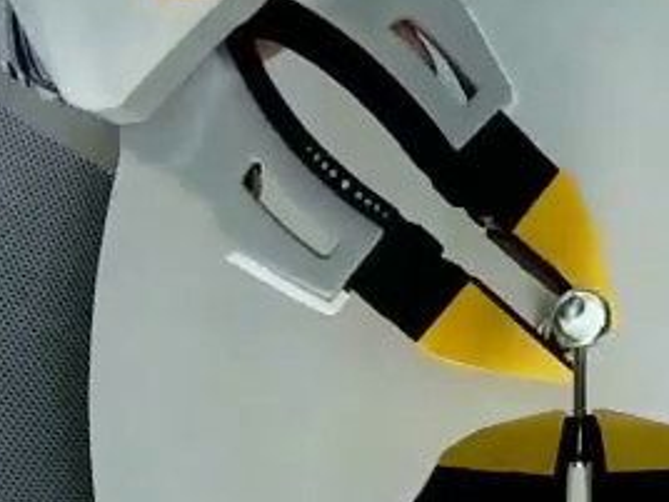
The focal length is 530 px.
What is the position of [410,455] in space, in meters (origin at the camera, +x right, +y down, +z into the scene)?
(0.021, 0.070, 0.171)

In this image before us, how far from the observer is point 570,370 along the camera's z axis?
0.425 ft

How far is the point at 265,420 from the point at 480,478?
0.404 ft

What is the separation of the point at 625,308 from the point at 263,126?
129mm

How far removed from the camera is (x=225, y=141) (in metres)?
0.12

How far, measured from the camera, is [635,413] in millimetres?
149

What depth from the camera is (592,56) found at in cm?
18.5

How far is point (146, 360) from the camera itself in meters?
0.22

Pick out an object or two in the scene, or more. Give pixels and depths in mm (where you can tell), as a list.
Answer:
- thin cotter pin [577, 408]
- held pin [577, 315]: 106 mm

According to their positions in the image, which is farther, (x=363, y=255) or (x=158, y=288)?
(x=158, y=288)

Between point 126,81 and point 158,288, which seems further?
point 158,288

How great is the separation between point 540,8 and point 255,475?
224mm

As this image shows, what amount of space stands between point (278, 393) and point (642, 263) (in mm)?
140

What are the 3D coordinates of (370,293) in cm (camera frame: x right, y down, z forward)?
(0.8, 1.0, 12.4)

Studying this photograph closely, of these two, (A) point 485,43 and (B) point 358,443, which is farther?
(B) point 358,443

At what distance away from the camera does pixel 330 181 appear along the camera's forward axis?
12.2cm

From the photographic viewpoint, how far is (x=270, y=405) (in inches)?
7.56

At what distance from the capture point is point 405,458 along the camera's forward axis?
171 millimetres
